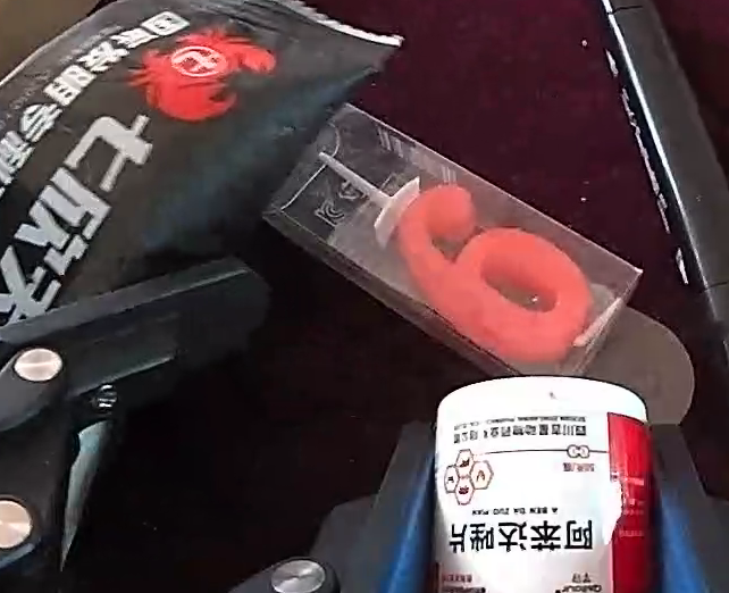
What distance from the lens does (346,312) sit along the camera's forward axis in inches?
5.62

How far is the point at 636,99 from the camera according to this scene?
0.455 ft

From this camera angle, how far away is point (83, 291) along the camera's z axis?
0.373 feet

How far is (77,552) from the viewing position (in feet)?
0.437

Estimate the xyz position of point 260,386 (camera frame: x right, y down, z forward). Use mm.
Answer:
(-21, 18, 140)

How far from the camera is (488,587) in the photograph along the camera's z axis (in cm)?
8.9

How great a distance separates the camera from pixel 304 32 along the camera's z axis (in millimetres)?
131

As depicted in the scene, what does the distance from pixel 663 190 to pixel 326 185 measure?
0.073m

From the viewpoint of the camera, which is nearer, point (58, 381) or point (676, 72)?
point (58, 381)

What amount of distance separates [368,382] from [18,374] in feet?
0.221

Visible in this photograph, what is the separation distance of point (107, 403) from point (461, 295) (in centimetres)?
7.1

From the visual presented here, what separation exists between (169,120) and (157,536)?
0.079 m

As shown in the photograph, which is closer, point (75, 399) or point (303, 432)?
point (75, 399)

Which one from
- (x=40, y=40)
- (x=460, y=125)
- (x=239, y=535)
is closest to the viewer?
(x=239, y=535)

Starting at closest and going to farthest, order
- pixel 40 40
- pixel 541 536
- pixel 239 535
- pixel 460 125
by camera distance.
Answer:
1. pixel 541 536
2. pixel 239 535
3. pixel 460 125
4. pixel 40 40

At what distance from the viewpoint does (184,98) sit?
0.397ft

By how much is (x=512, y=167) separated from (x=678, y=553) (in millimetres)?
94

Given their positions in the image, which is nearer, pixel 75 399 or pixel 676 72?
pixel 75 399

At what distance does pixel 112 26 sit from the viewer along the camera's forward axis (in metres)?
0.129

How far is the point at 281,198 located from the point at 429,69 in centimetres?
4.8

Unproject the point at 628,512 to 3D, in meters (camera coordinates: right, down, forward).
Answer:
(0.035, 0.031, 0.089)

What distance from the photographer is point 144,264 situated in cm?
11.7

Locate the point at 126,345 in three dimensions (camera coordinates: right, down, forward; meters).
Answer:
(-0.039, 0.008, 0.109)
